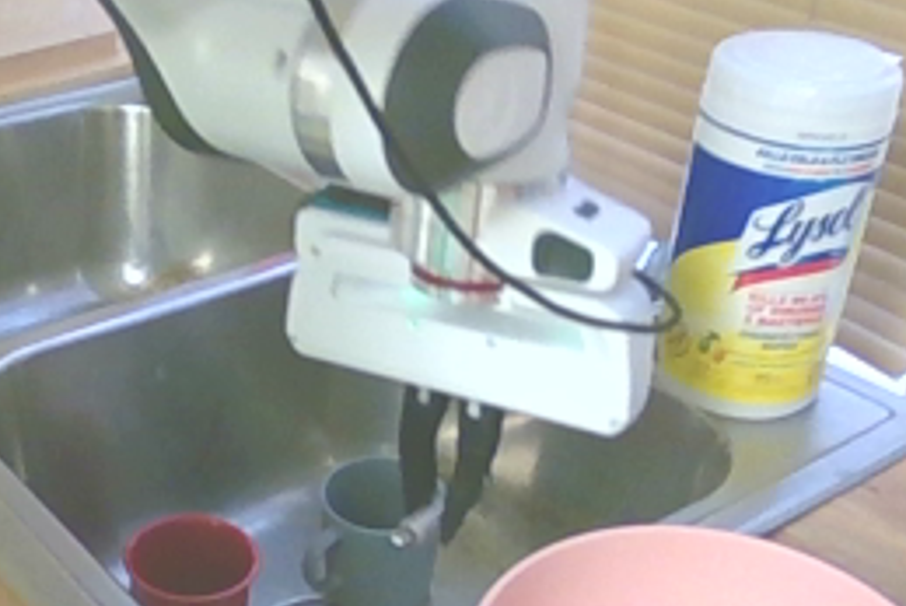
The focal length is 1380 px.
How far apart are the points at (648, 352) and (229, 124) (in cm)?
23.7
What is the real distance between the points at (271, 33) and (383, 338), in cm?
20.3
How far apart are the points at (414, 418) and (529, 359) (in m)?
0.083
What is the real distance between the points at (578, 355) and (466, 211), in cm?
9.3
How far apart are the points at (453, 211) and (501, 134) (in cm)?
7.5
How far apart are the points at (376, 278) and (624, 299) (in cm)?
13.3
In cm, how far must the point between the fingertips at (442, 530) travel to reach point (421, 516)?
1.9
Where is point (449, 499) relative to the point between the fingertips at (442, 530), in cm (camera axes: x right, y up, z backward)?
0.1, 1.8, 2.5
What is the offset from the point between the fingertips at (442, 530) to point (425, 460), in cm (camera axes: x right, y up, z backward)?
-1.3, 4.0, 2.8
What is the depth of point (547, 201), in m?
0.661
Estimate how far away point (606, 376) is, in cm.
68.1
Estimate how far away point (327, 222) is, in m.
0.739
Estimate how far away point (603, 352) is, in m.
0.676
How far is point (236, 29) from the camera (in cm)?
59.1
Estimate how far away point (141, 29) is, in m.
0.601
